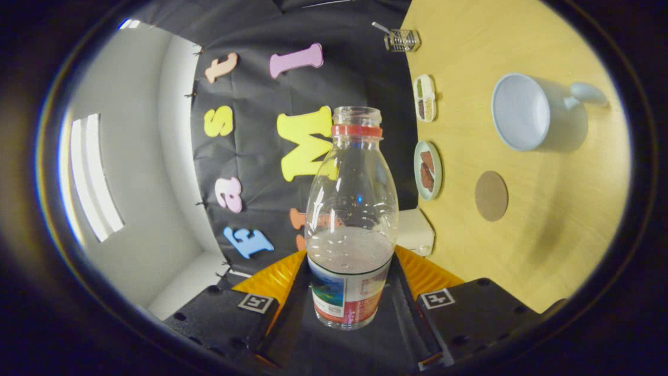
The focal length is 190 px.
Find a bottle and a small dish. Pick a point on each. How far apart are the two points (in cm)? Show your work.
Bottle: at (352, 207), depth ≈ 10.2 cm
Small dish: at (428, 179), depth ≈ 57.2 cm
Gap in the image plane ≈ 25.6 cm
Depth gap = 57.2 - 10.2 = 47.0 cm
Total distance = √(gap in the image plane² + depth gap²) = √(25.6² + 47.0²) = 53.5 cm
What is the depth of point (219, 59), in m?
0.88
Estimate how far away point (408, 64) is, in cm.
70.9
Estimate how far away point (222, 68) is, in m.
0.90
